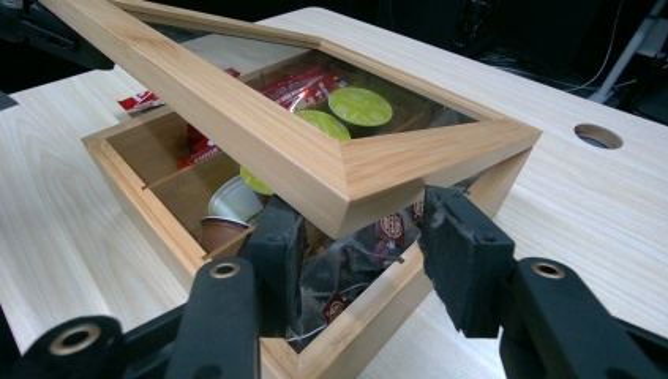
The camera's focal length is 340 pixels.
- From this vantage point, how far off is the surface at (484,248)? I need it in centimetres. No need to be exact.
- The depth is 7 cm.
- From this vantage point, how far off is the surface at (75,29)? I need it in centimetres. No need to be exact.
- 18 cm.
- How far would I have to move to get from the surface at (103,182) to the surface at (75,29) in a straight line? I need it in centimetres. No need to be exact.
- Approximately 17 cm.
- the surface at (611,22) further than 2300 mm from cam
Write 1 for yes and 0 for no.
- 0
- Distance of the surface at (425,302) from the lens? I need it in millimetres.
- About 239 mm from the camera.
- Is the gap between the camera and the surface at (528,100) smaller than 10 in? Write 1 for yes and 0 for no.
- 0
